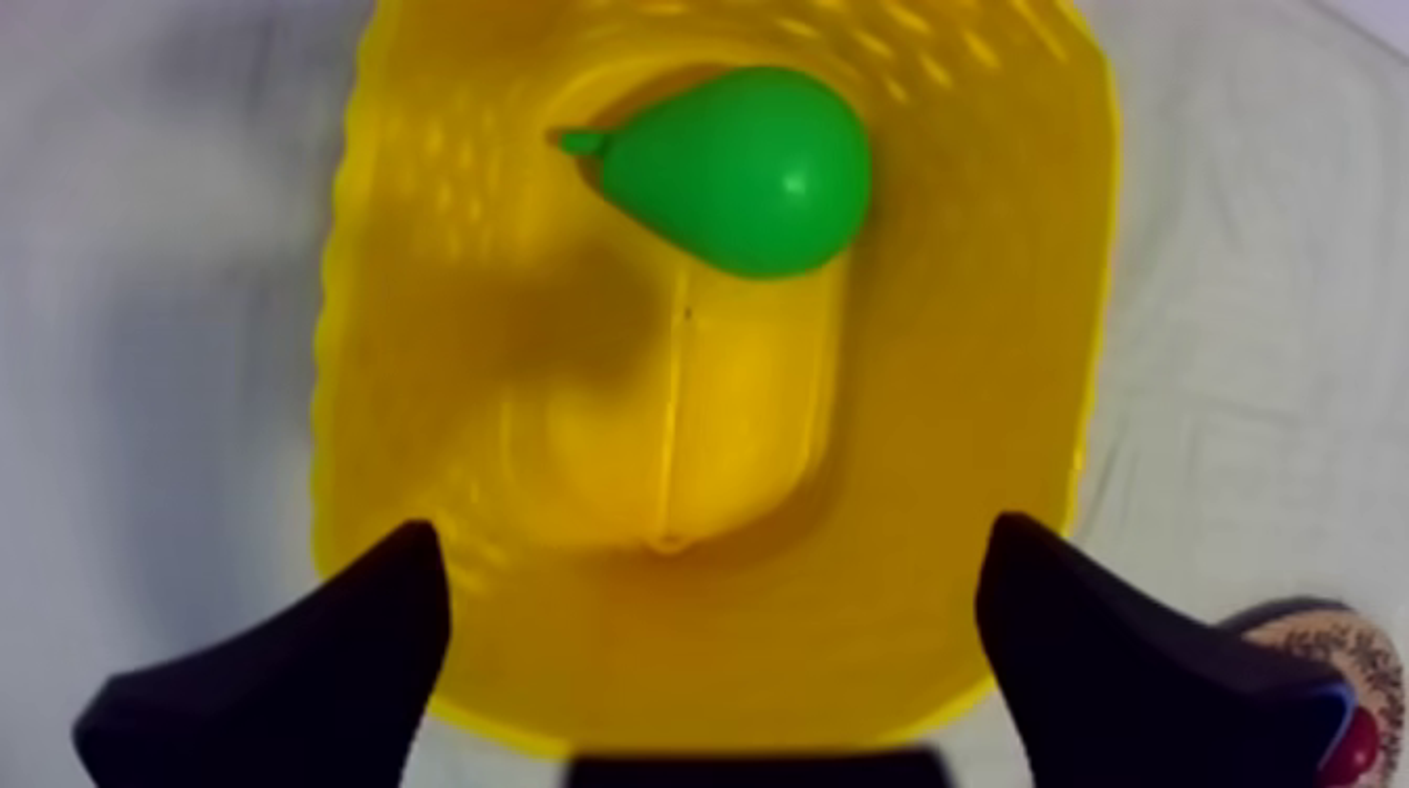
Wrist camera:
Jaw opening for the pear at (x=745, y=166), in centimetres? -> about 7.4 centimetres
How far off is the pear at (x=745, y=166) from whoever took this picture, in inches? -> about 8.5 inches
